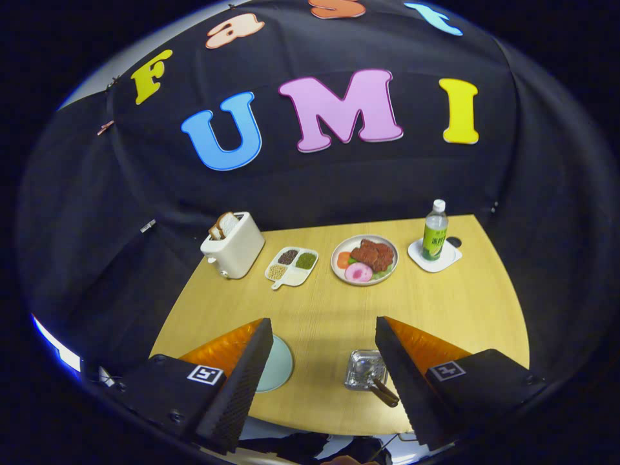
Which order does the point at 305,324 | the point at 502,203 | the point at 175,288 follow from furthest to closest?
the point at 175,288
the point at 502,203
the point at 305,324

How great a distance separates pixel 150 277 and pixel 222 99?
42.91 inches

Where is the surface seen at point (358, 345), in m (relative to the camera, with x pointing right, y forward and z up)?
(0.107, 0.412, -0.296)

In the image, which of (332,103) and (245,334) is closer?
(245,334)

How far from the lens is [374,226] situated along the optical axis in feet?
2.646

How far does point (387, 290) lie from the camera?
53.0 cm

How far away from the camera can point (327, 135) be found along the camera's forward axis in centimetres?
66.0

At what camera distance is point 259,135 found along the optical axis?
685mm

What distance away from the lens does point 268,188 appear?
844 millimetres

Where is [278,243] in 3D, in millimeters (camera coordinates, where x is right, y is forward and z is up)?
(-130, 865, -53)

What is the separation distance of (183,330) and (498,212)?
144.4 cm

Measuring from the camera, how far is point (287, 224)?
0.964 m

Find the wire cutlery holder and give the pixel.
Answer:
[365, 371]

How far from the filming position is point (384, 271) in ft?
1.854

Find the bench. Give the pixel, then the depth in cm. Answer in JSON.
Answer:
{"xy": [320, 304], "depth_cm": 55.0}

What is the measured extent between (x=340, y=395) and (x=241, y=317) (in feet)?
1.255

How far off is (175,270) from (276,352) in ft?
3.199

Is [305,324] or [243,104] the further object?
[243,104]

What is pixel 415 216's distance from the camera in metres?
0.830
